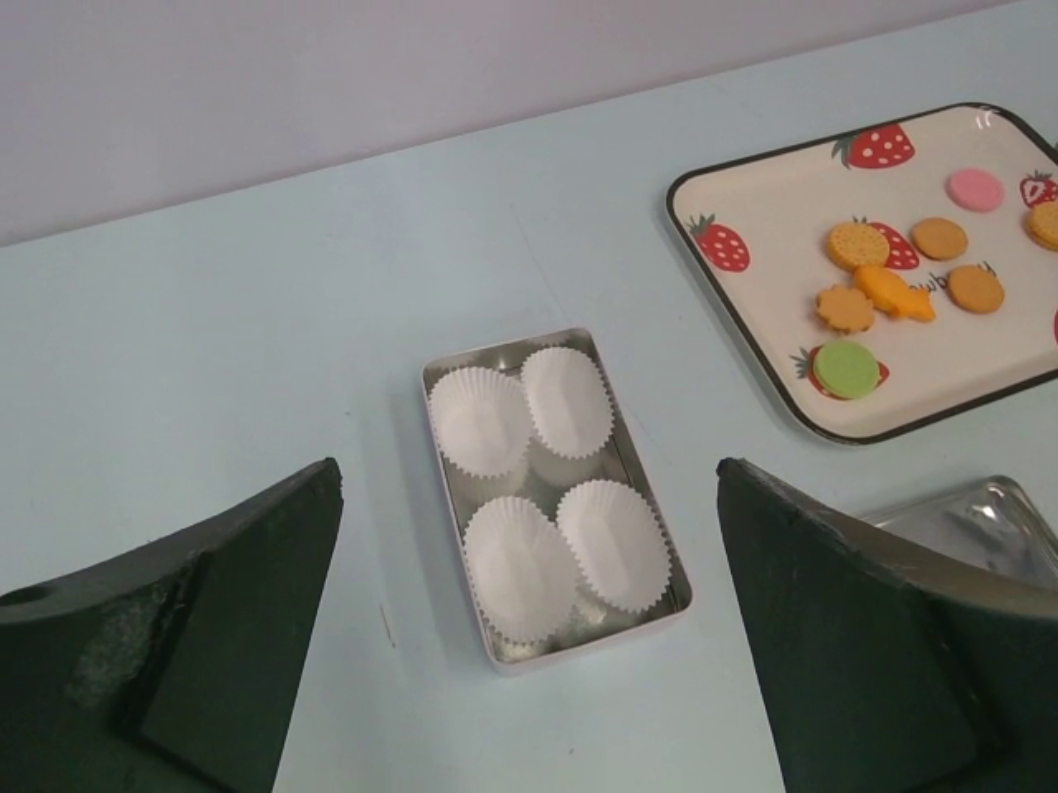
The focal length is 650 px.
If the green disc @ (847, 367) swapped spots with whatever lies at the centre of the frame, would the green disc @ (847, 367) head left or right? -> left
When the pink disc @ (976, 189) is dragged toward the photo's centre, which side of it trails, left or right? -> right
